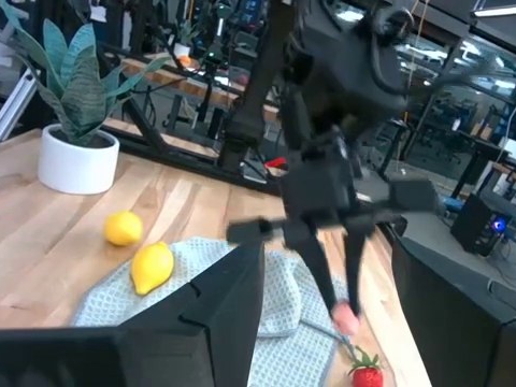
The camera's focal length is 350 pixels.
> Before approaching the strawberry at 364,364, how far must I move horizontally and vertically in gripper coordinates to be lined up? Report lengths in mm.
Go 60 mm to the right and 277 mm down.
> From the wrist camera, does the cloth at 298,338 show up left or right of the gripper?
Hmm, left.
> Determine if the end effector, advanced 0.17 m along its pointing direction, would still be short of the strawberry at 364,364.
Yes
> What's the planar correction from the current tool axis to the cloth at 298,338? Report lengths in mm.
To line the gripper up with the cloth at 298,338 in its own frame, it should move 18 mm to the left and 246 mm down.
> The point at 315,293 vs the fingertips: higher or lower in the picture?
The point at 315,293 is lower in the picture.
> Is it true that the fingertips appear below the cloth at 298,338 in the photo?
No.
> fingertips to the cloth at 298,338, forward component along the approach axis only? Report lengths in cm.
It's 22.7 cm.
